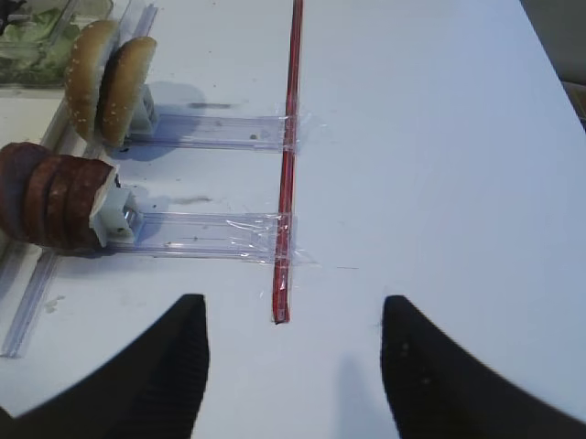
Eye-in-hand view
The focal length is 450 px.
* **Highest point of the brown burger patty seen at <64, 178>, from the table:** 0.061 m
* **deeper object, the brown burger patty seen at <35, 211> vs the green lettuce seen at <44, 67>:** the green lettuce
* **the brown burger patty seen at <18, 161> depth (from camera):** 0.282 m
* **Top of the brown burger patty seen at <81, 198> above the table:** 0.057 m
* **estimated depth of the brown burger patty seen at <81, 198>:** 0.287 m
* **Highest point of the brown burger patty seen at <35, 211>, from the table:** 0.064 m
